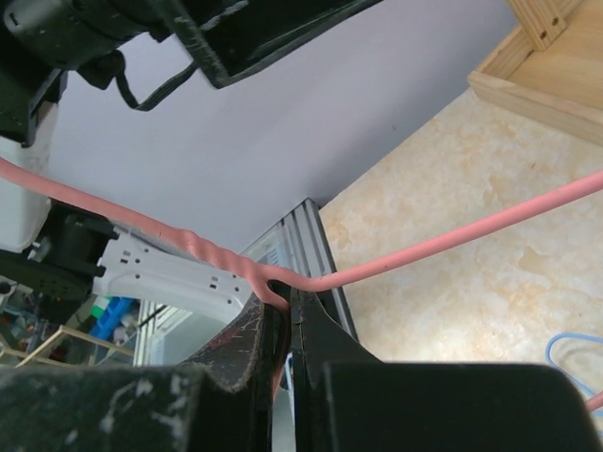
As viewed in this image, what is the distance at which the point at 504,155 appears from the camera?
564 millimetres

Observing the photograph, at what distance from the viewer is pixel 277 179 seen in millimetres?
793

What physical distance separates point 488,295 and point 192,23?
1.480 feet

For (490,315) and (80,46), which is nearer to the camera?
(80,46)

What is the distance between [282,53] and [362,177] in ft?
1.970

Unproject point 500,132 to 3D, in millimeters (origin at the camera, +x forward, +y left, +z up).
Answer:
(586, -282, 133)

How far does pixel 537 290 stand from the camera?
44.9 cm

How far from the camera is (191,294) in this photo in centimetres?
48.6

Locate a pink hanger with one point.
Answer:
(471,231)

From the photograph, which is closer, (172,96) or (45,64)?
(45,64)

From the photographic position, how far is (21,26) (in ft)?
0.712

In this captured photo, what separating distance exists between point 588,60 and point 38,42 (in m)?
0.617

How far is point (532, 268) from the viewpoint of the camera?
1.522ft

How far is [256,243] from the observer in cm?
88.5

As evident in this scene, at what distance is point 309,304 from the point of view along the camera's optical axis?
114mm

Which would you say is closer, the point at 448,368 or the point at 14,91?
the point at 448,368

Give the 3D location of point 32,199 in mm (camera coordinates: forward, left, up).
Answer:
(372, 245, 24)

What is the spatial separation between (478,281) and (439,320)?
68 millimetres
